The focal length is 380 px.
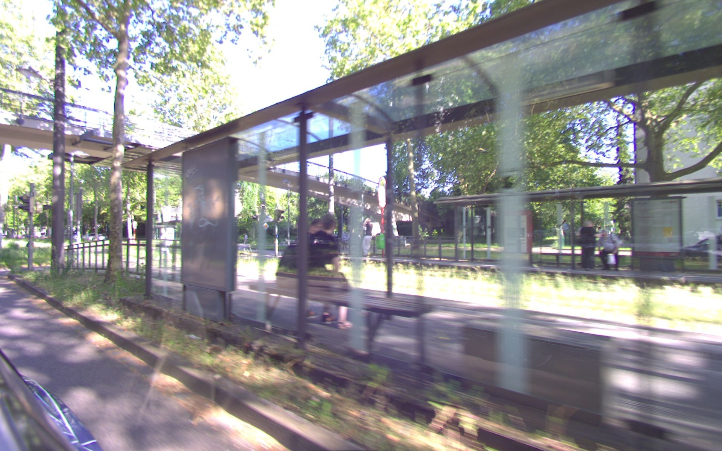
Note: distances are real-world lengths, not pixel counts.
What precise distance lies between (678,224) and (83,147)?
20.7 meters

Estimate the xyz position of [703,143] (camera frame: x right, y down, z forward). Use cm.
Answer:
(2494, -562, 2691)

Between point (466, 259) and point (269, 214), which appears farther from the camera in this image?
point (466, 259)

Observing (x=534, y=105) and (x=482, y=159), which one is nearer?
(x=534, y=105)

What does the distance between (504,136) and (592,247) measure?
10938mm

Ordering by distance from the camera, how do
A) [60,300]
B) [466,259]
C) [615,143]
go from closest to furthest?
1. [60,300]
2. [466,259]
3. [615,143]

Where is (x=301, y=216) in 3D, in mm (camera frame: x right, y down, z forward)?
(-533, -74, 3715)

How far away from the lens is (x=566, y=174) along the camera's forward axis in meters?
42.9

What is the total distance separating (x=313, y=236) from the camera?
439cm

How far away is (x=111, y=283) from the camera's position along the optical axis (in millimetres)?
8076

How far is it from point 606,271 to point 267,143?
34.9ft

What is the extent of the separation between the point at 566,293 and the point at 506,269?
3.89 m

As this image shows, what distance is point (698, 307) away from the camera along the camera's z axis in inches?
248

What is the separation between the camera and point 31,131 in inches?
594

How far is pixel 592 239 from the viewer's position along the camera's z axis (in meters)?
11.3

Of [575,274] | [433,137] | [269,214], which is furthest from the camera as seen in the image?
[575,274]

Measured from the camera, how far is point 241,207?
4.49 meters

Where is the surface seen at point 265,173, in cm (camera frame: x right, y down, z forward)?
(-98, -54, 411)

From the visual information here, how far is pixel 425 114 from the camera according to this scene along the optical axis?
269cm

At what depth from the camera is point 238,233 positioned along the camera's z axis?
461 centimetres

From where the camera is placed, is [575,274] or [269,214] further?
[575,274]

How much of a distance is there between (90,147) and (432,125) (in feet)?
63.5

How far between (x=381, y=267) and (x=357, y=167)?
1146 cm
